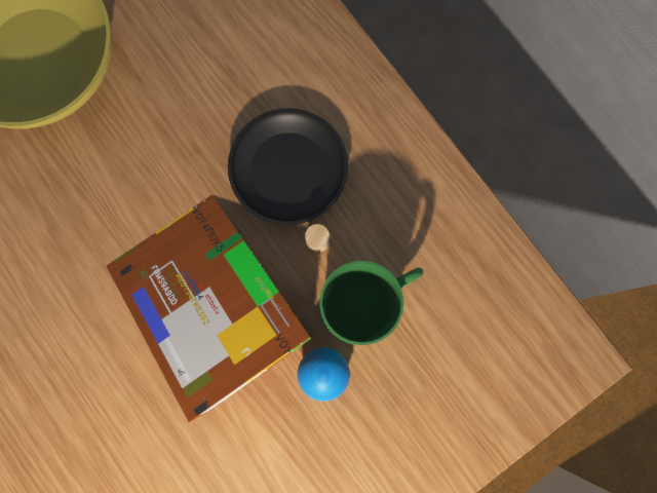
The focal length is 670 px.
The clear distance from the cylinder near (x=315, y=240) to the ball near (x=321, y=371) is 11 centimeters.
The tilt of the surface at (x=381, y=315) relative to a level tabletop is 1°.
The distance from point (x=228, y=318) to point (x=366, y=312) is 16 centimeters.
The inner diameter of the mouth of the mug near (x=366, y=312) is 8 centimeters.
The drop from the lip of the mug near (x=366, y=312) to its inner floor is 8 centimeters.
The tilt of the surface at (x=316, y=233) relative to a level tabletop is 0°.
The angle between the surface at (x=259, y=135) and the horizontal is 31°.
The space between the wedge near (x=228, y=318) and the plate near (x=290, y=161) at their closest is 2 centimeters.
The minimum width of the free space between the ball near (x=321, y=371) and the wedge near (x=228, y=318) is 1 centimeter.
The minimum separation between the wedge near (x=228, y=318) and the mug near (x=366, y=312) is 2 centimeters.
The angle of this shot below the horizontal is 81°.
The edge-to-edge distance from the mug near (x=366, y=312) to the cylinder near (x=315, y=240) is 3 centimeters.
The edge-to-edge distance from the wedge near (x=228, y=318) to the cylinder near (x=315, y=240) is 6 centimeters.
